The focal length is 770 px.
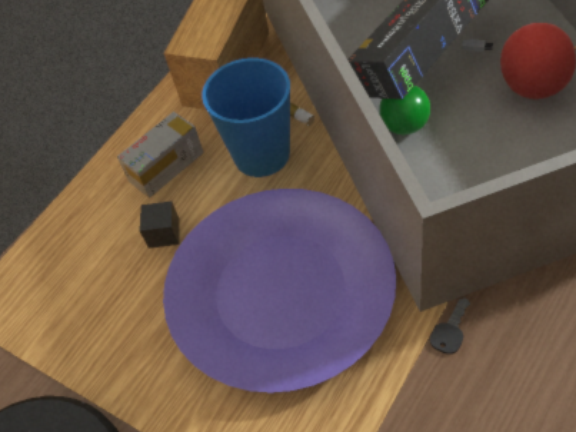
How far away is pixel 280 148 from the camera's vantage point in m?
0.637

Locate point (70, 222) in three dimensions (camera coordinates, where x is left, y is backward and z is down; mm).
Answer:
(185, -658, 6)

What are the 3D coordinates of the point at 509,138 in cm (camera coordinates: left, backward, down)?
(-18.6, -64.6, -6.5)

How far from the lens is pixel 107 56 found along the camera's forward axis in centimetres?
213.5

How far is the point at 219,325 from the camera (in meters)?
0.575

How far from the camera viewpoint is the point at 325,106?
65.0 centimetres

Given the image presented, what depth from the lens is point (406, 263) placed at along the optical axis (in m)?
0.555

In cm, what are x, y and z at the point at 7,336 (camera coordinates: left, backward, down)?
(21.8, -59.9, 9.4)

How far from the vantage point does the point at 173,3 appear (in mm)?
2231

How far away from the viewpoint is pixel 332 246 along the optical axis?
23.71 inches

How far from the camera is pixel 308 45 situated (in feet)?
2.068

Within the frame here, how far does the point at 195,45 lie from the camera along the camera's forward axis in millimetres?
669
